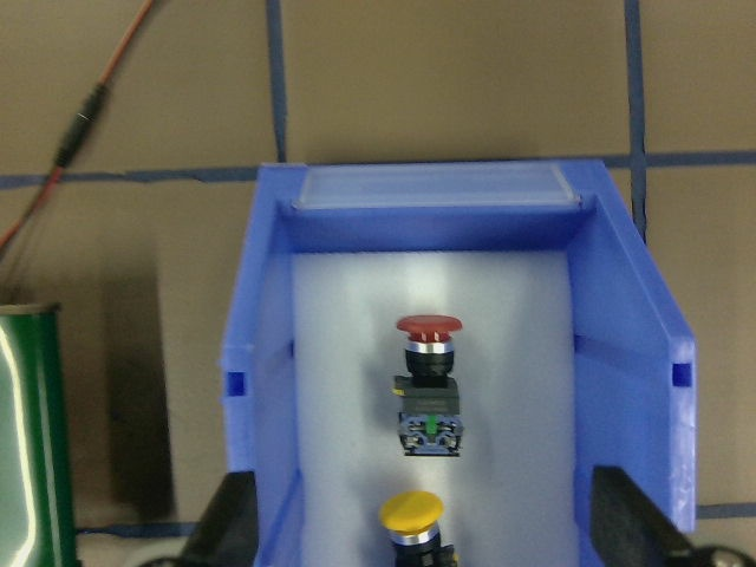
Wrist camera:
Q1. For a two-finger grasp, how wide is the yellow cap at (410, 513)?
A1. roughly 26 mm

Q2. So how long's the yellow cap at (410, 513)?
A2. roughly 36 mm

Q3. Tell me the distance from the viewpoint to the yellow cap at (410, 513).
A3. roughly 318 mm

